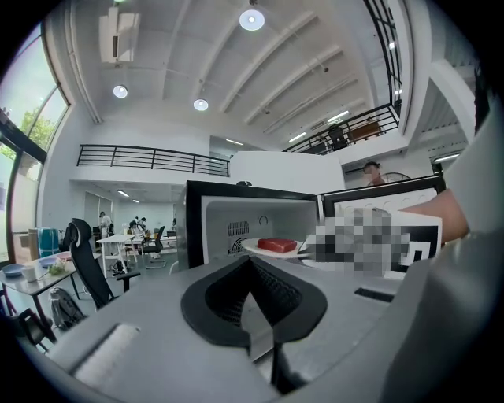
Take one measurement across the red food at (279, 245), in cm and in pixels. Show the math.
Actual size ~ 7.4 cm
Endpoints: (257, 243), (295, 247)
Size in the image = sqrt((295 - 257)**2 + (247 - 243)**2) = 38 px
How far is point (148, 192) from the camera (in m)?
3.526
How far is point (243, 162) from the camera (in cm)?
389.3
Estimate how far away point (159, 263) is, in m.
2.460
